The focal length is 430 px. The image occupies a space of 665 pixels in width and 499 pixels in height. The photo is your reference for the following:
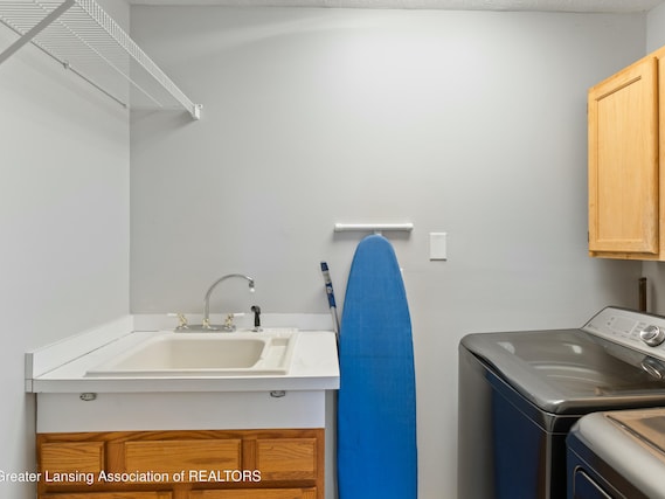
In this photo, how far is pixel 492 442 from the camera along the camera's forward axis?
4.64 feet

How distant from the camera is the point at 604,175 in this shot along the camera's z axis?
5.82ft

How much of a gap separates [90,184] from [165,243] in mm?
434

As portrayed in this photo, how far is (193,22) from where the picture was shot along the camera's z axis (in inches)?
77.2

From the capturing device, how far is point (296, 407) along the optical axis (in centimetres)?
135

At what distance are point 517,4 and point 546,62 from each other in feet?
0.96

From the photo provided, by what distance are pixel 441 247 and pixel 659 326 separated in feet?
2.78

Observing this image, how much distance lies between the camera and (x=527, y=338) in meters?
1.70

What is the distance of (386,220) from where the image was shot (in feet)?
6.51

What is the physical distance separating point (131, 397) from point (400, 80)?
1.67m

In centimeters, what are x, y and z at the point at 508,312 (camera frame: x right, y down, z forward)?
(82, 29, 201)

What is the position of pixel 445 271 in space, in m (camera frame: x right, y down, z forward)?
(0.52, 0.10, 2.00)

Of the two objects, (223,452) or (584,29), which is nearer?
(223,452)

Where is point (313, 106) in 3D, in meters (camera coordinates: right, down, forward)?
(-0.09, -0.65, 1.97)

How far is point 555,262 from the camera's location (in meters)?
2.01

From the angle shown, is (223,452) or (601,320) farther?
(601,320)

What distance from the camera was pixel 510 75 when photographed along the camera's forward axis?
1.99 metres

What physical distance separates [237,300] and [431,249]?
3.02 feet

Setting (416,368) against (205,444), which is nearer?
(205,444)

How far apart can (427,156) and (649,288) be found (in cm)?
119

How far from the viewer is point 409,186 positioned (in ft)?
6.51
